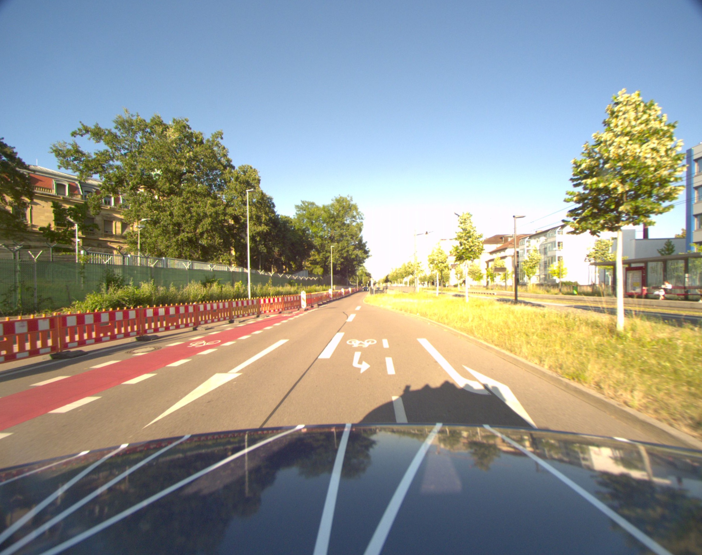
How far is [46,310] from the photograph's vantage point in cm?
1041

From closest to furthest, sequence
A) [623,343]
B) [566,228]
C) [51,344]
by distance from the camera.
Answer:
[623,343] → [566,228] → [51,344]

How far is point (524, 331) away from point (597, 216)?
348 cm

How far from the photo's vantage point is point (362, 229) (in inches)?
2448

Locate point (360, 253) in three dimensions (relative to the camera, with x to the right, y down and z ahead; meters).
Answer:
(2.21, -5.73, 64.65)

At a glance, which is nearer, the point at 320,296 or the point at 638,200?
the point at 638,200

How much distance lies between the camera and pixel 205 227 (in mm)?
28082

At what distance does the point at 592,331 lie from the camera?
7147 millimetres

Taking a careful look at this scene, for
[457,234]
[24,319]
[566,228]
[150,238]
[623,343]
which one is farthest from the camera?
[150,238]

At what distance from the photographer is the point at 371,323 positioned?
11432 mm

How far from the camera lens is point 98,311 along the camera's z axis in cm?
1039

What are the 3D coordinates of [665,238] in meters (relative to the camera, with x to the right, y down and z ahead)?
(60.04, -7.38, 52.00)

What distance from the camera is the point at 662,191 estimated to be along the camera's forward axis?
18.3ft

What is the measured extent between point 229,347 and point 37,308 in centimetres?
888

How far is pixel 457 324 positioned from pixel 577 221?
14.6 ft

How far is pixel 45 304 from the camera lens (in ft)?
34.2

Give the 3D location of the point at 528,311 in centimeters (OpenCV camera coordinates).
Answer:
(768, 149, 1162)

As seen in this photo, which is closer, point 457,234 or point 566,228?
point 566,228

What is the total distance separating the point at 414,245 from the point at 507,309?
1112 inches

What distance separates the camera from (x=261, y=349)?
24.1 feet

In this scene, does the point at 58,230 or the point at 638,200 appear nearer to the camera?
the point at 638,200

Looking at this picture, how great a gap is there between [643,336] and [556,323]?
245 centimetres

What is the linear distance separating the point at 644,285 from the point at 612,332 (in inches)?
775
